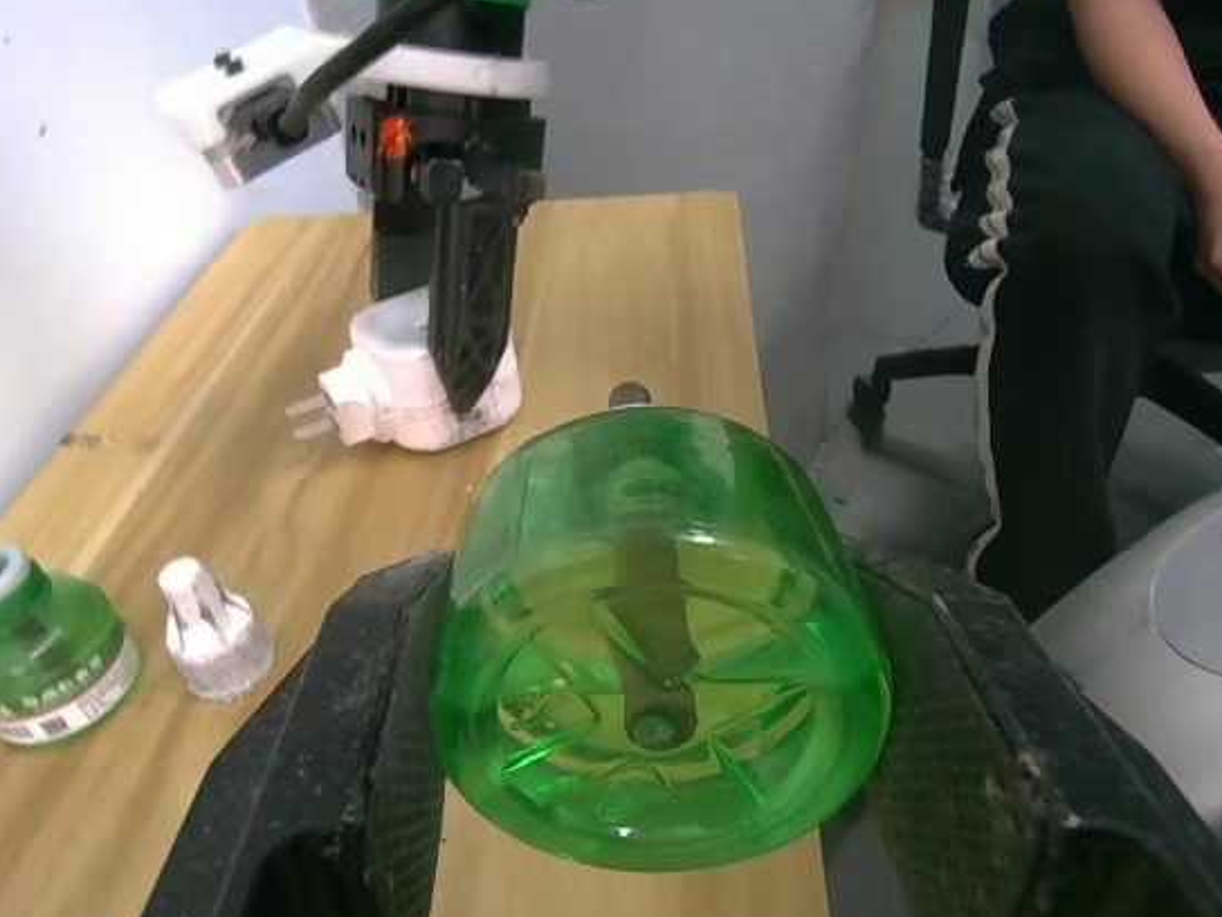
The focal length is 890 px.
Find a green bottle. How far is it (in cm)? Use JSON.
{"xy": [666, 693], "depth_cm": 8.3}
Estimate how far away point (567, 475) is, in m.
0.093
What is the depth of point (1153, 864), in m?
0.056
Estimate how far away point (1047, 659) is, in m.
0.069
